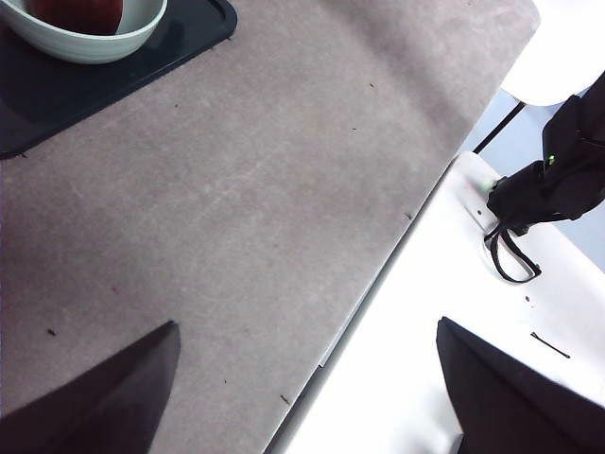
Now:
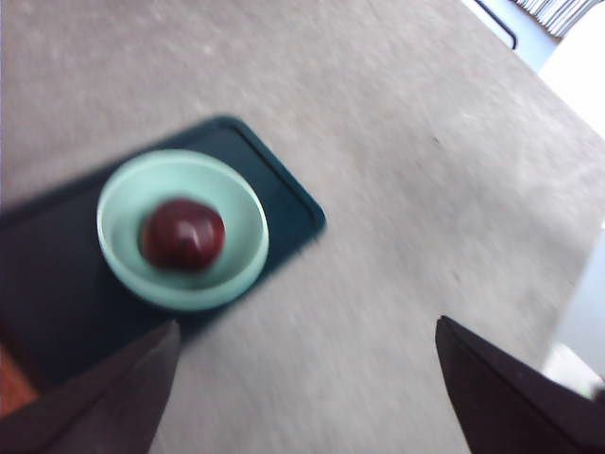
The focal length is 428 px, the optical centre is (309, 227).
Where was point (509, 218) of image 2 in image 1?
[426, 42]
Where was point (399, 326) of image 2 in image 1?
[315, 121]
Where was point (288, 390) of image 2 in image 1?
[205, 161]
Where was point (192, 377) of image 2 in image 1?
[102, 141]
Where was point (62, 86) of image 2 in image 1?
out of view
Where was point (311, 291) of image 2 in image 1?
[225, 82]
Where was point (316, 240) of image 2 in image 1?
[228, 37]
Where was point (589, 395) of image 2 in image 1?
[492, 191]
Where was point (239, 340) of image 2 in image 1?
[150, 116]
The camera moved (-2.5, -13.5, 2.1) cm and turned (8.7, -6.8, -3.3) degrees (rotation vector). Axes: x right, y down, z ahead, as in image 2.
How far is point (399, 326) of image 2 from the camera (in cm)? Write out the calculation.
Same point in image 1: (315, 121)
Lens distortion: small
Without the rotation = (315, 121) rotated by (-8.7, 6.8, 3.3) degrees = (370, 189)
Shift in y = 189 - 326 = -137 px
Pixels from centre = 189 - 227 = -38 px
Depth = (focal length * move down - pixels from centre * move ahead) / shift = (428 * (-13.5) - (-38) * 2.1) / (-137) = (-5778 - (-79.8)) / (-137) = -5698.2 / (-137) = 41.6 cm
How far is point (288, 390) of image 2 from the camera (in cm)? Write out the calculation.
Same point in image 1: (205, 161)
Lens distortion: small
Without the rotation = (205, 161) rotated by (-8.7, 6.8, 3.3) degrees = (261, 223)
Shift in y = 223 - 390 = -167 px
Pixels from centre = 223 - 227 = -4 px
Depth = (focal length * move down - pixels from centre * move ahead) / shift = (428 * (-13.5) - (-4) * 2.1) / (-167) = (-5778 - (-8.4)) / (-167) = -5769.6 / (-167) = 34.5 cm
